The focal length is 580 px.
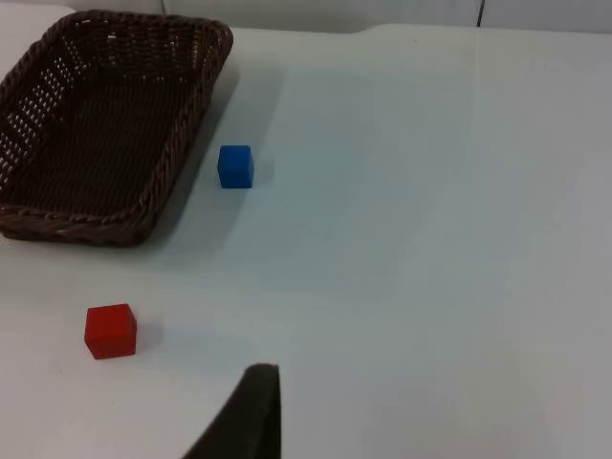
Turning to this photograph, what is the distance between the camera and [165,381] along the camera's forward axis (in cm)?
42.2

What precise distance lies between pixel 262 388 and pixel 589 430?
1.192 feet

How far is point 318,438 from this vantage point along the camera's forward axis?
1.287 ft

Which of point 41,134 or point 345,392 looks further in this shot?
point 41,134

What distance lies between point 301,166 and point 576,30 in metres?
0.400

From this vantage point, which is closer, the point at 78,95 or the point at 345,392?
the point at 345,392

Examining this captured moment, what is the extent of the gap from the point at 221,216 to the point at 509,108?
32.4cm

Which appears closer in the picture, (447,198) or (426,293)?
(426,293)

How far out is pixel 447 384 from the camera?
41.5 centimetres

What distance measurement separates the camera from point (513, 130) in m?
0.591

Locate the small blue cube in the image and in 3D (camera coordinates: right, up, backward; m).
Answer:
(236,166), at (-0.062, 0.072, -0.527)

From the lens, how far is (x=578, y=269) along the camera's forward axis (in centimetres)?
47.7

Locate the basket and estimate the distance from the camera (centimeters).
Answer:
(186,134), 52.7 centimeters

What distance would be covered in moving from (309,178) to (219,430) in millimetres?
475

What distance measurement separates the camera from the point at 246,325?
17.72 inches

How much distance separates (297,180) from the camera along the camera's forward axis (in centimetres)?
55.2

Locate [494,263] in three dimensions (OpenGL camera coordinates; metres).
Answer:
(0.157, -0.014, -0.483)

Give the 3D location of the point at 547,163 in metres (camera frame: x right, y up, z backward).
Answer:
(0.230, 0.078, -0.559)

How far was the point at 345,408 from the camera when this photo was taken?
405 mm
